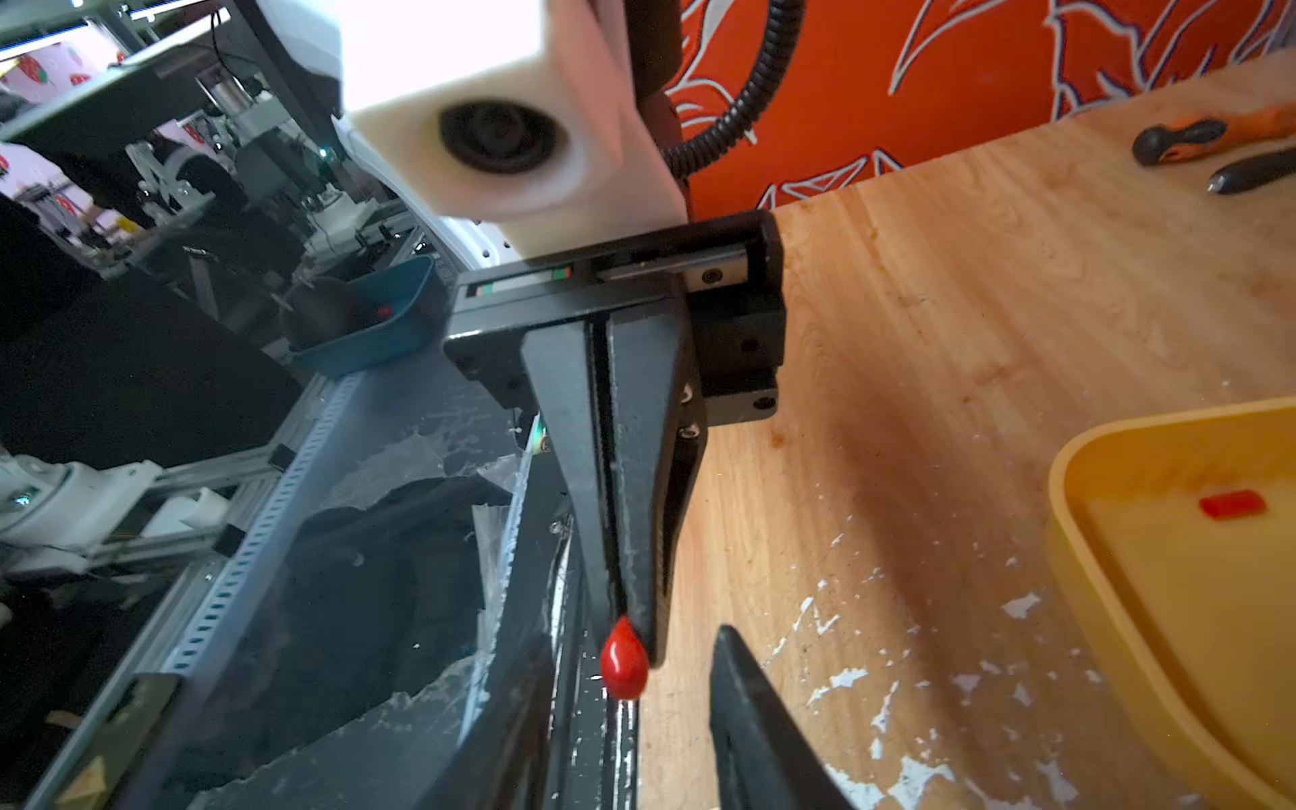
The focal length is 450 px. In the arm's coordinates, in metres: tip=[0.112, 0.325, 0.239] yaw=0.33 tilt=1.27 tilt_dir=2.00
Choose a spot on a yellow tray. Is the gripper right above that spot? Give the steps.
Yellow tray: at (1158, 586)
Going straight down, the gripper lands at: (637, 653)
Gap right in the picture ≈ 0.226 m
Gap up in the picture ≈ 0.077 m
Picture right, in the arm's axes = (cos(yaw), sin(yaw)) = (cos(0.33), sin(0.33)) = (0.946, 0.324)
Picture up, in the arm's axes = (-sin(yaw), cos(yaw)) = (-0.324, 0.946)
Move = gap right · picture right + gap up · picture up = 0.226 · (0.946, 0.324) + 0.077 · (-0.324, 0.946) = (0.189, 0.146) m
Target = tip + move = (0.112, 0.325) + (0.189, 0.146) = (0.301, 0.471) m
Distance to move = √(0.189² + 0.146²) = 0.239 m
Lined up (within 0.02 m)? 0.239 ≥ 0.02, so no
